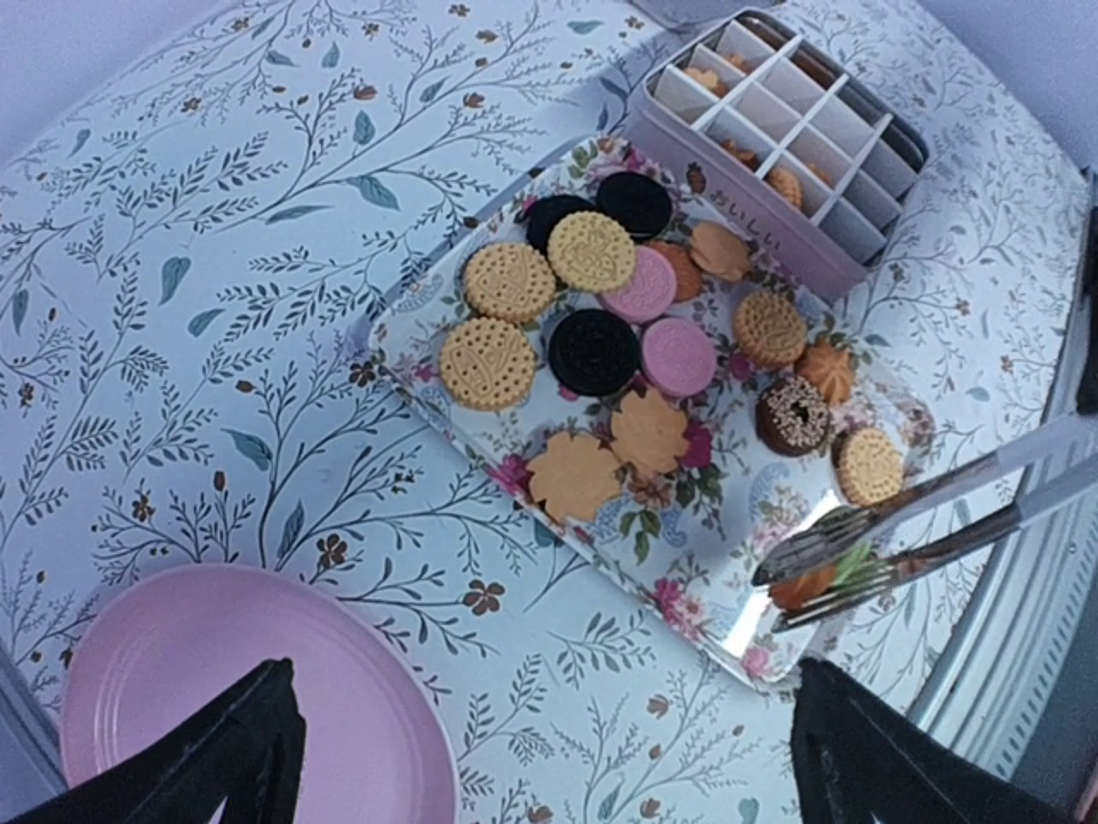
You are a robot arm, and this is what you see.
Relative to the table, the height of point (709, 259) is 1 in.
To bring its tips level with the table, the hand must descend 7 in.
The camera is 11 in above the table.
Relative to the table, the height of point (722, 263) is 1 in.
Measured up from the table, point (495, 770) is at 0 in.
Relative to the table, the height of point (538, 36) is 0 in.
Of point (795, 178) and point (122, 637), point (122, 637) is lower.
